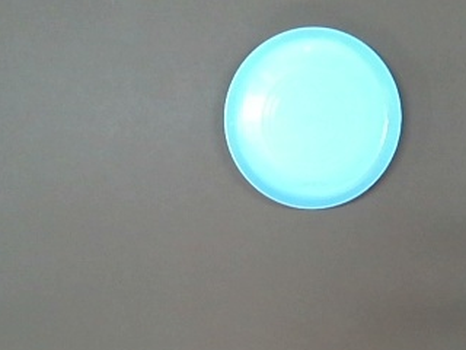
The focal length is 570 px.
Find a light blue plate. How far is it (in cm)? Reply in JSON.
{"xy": [313, 108], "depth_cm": 59.7}
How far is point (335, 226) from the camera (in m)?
0.628
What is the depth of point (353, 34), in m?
0.589
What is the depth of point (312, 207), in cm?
60.9
